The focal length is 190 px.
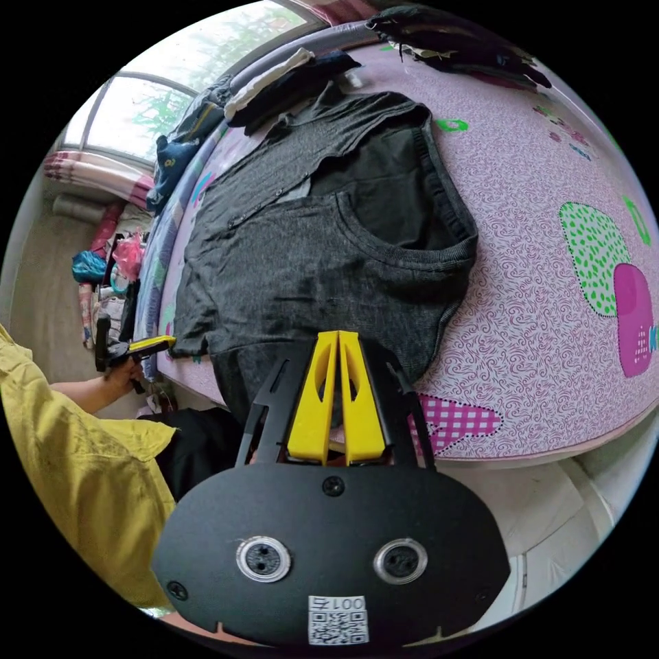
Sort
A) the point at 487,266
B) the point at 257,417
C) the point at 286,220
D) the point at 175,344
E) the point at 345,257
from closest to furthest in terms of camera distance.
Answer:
1. the point at 257,417
2. the point at 487,266
3. the point at 345,257
4. the point at 286,220
5. the point at 175,344

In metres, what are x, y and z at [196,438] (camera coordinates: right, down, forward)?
(-0.243, 0.186, 0.268)

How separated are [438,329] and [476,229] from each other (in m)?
0.084

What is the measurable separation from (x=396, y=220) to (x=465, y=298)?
91 millimetres

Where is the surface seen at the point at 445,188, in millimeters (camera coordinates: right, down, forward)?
(102, -132, 125)

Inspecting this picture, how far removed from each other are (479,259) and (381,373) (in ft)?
0.419

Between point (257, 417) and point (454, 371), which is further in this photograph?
point (454, 371)

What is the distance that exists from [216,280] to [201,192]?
0.438 metres

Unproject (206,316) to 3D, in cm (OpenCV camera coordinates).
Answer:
(-20.9, -3.2, 28.4)

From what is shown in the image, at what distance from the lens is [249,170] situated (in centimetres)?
29.7

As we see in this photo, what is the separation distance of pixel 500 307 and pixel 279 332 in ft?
0.673

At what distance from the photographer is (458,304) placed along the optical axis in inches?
4.92

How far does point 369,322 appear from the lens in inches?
6.08

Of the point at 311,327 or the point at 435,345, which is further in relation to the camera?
the point at 311,327

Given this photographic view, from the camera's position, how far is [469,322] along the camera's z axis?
0.411 ft

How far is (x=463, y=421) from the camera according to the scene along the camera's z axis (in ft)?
0.400

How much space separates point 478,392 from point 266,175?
1.366 feet

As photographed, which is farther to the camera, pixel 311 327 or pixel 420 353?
pixel 311 327

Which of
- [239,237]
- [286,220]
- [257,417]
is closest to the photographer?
[257,417]

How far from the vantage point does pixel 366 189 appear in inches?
6.55

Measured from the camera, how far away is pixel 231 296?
25.3 centimetres

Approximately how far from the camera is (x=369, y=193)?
0.540 ft

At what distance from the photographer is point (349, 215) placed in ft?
0.556
